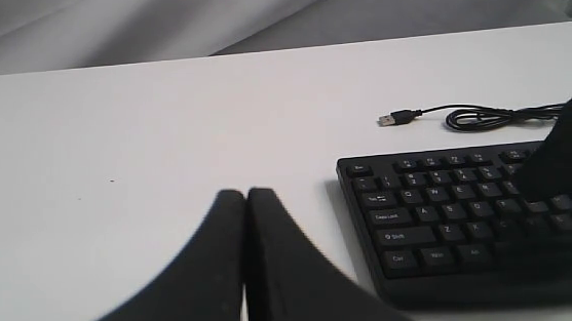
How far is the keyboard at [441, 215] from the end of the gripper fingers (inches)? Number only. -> 11.3
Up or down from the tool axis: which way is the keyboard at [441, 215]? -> down
